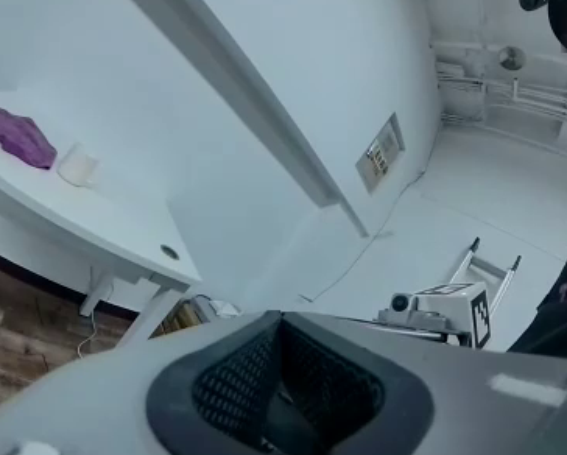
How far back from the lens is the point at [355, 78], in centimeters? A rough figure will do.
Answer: Around 116 cm
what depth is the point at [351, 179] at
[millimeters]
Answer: Around 1531 mm
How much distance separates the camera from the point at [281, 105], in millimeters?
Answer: Around 984 mm
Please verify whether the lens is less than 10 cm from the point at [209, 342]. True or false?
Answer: True
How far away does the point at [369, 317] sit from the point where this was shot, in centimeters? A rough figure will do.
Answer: Around 182 cm
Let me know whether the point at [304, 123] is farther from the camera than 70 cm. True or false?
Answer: True
